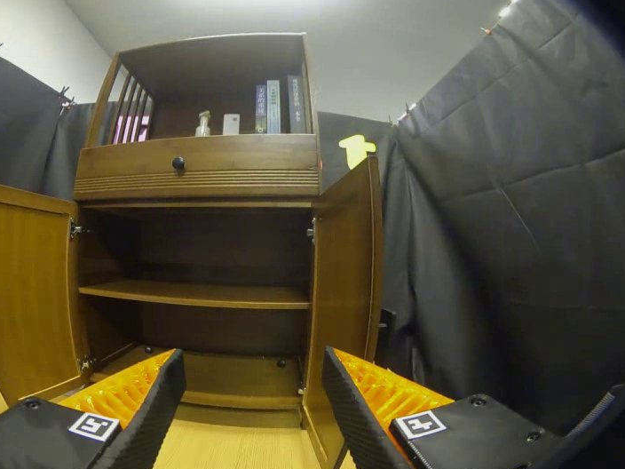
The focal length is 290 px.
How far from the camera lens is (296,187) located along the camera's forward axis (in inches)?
21.78

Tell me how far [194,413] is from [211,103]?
3.684 feet

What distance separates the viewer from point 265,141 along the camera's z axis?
1.853 feet

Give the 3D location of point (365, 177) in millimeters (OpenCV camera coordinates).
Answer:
(57, -67, 295)

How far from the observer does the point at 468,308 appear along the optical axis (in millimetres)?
931

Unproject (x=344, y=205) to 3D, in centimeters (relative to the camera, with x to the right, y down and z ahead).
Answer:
(4.2, -4.2, 37.0)

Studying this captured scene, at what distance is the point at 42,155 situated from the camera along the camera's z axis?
854mm

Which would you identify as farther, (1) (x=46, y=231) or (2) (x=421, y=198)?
(2) (x=421, y=198)

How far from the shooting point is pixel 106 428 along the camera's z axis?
0.049 metres

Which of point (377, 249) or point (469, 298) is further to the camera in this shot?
point (469, 298)

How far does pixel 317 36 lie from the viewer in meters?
1.556

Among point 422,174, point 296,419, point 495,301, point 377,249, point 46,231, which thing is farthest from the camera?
point 422,174

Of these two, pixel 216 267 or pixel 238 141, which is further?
pixel 216 267

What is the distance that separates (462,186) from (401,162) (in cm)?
58.4

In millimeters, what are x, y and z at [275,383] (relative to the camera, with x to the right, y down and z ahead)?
(-76, 439, 653)

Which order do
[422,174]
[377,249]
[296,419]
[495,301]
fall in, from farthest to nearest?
1. [422,174]
2. [495,301]
3. [296,419]
4. [377,249]

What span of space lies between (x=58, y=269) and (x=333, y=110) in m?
1.665

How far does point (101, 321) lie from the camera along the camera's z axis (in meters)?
0.574

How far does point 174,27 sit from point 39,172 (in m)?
1.536

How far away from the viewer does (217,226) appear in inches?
33.64

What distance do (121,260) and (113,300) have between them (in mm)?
139

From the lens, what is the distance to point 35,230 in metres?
0.363

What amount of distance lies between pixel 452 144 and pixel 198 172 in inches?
39.54
